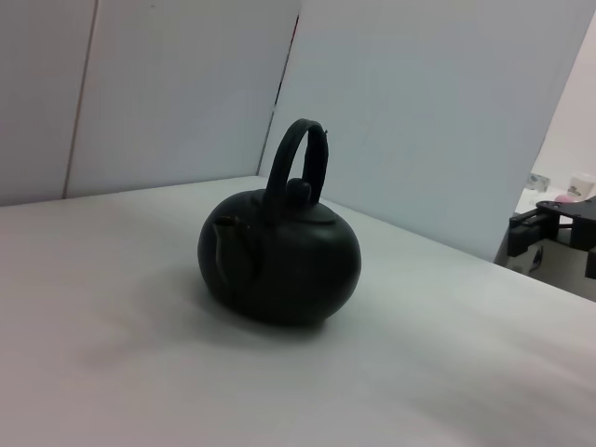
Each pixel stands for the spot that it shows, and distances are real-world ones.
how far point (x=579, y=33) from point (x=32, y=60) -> 63.8 cm
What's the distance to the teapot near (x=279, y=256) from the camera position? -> 40.7 cm
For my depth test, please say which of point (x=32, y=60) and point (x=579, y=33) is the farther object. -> point (x=579, y=33)
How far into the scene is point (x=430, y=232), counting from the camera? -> 84.8 cm
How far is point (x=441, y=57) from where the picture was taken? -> 79.5 cm
